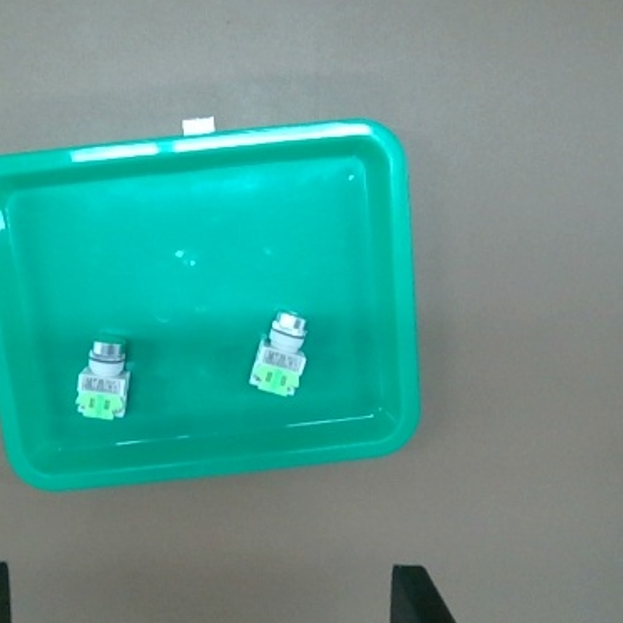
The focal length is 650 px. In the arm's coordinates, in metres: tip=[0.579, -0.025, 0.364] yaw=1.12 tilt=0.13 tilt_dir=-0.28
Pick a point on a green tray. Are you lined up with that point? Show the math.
Green tray: pixel (169, 244)
Going straight down, the gripper lands at: (221, 315)
Offset right in the picture ≈ -0.039 m
Offset up in the picture ≈ 0.058 m
Picture right, in the arm's axes = (cos(yaw), sin(yaw)) = (cos(1.12), sin(1.12)) = (0.436, 0.900)
Picture up, in the arm's axes = (-sin(yaw), cos(yaw)) = (-0.900, 0.436)
Move = offset right * picture right + offset up * picture up = -0.039 * (0.436, 0.900) + 0.058 * (-0.900, 0.436) = (-0.069, -0.010) m
Goal = tip + move = (0.579, -0.025) + (-0.069, -0.010) = (0.510, -0.035) m
Distance to move = sqrt((-0.069)^2 + (-0.010)^2) = 0.070 m
Lined up (within 0.02 m)? 0.070 >= 0.02, so no
